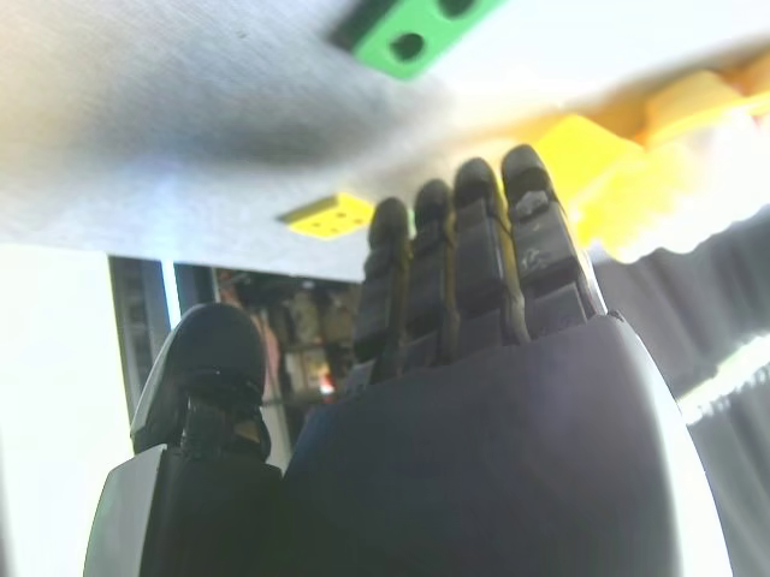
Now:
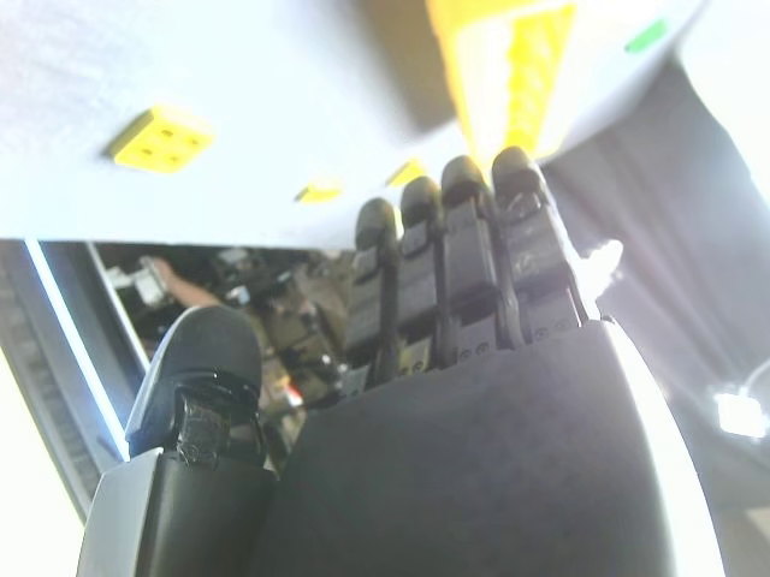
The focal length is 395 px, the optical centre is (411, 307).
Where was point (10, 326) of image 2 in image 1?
[125, 307]
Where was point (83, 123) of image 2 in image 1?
[278, 200]
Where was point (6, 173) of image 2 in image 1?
[196, 223]
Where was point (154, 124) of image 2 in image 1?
[335, 209]
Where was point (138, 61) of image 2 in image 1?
[349, 169]
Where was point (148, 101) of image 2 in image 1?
[338, 191]
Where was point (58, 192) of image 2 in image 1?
[227, 238]
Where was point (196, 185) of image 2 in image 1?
[335, 241]
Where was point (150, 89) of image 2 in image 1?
[345, 185]
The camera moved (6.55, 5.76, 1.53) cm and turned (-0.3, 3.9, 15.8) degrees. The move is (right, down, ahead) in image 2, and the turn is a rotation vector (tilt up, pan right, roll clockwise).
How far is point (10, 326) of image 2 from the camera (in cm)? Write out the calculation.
Match in image 1: (125, 307)
Lens distortion: too large to triangulate
Depth by eye ≈ 32.9 cm
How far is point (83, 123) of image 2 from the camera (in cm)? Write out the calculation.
Match in image 1: (278, 200)
Lens distortion: small
Corrected for the turn = (278, 200) rotated by (0.3, -3.9, -15.8) degrees = (222, 240)
Parallax in x = 222 - 83 = 139 px
Pixels from centre = 222 - 411 = -189 px
Depth = (focal length · move right - pixels from centre · move ahead) / parallax = (395 · 6.55 - (-189) · 1.53) / 139 = (2587.25 - (-289.17)) / 139 = 2876.42 / 139 = 20.7 cm
